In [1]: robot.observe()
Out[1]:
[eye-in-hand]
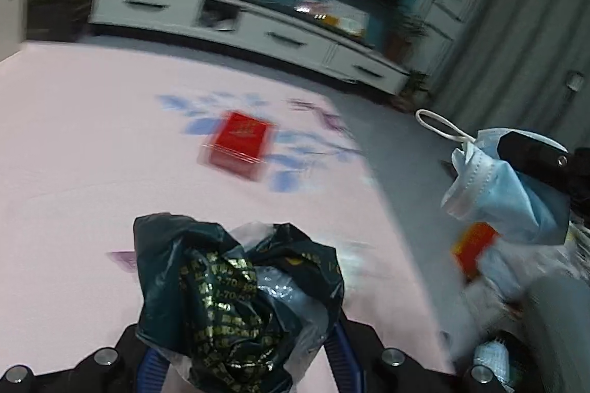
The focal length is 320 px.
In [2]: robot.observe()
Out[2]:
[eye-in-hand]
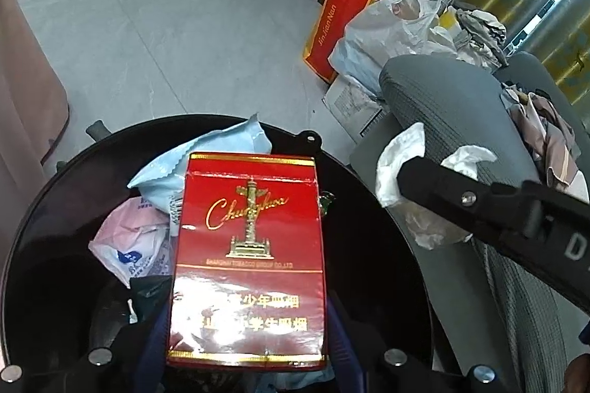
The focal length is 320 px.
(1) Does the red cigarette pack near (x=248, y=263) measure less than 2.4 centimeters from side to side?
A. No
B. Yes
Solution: A
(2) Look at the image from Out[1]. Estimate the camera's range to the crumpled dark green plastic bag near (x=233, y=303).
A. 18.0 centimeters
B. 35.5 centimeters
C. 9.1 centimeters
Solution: C
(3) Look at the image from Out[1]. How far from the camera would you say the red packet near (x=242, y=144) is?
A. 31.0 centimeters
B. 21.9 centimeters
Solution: A
